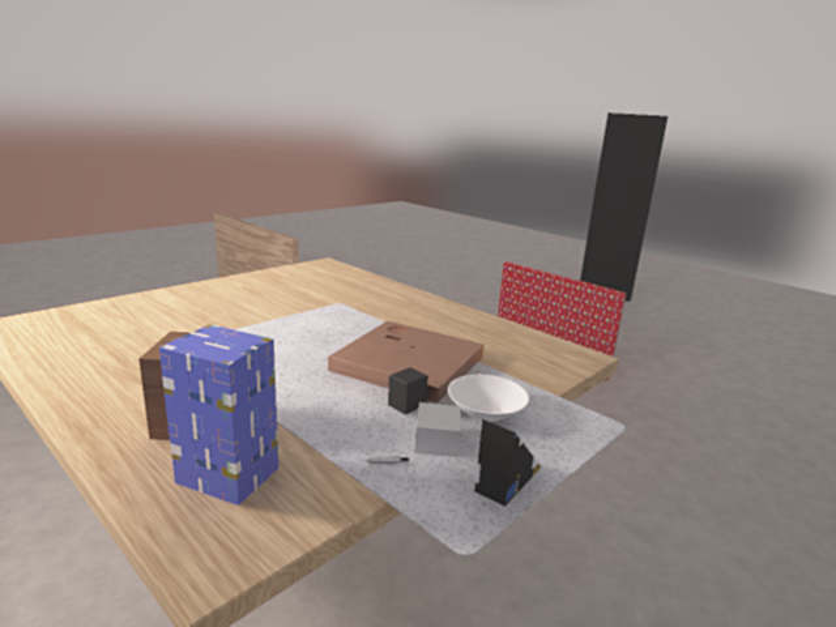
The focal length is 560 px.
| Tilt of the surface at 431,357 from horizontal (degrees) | 0 degrees |
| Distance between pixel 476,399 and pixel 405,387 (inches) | 5 in |
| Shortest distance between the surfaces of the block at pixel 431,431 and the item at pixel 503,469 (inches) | 2 in |
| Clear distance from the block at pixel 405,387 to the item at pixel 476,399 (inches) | 1 in |
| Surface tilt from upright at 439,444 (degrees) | 0 degrees |
